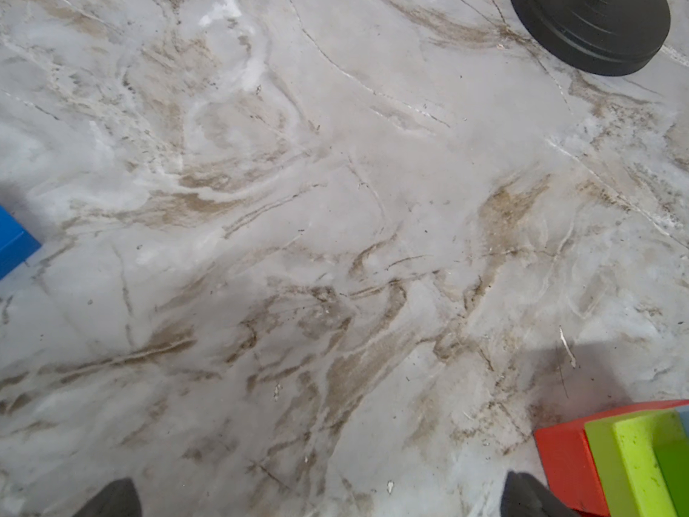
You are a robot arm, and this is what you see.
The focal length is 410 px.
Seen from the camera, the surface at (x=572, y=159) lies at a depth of 25.4 centimetres.
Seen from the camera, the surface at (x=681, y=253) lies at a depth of 24.8 centimetres.
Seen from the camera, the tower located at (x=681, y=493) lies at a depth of 14.1 centimetres.
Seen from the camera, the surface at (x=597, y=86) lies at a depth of 28.2 centimetres.
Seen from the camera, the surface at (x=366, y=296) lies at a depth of 19.5 centimetres.
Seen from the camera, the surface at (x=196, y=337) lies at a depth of 17.1 centimetres.
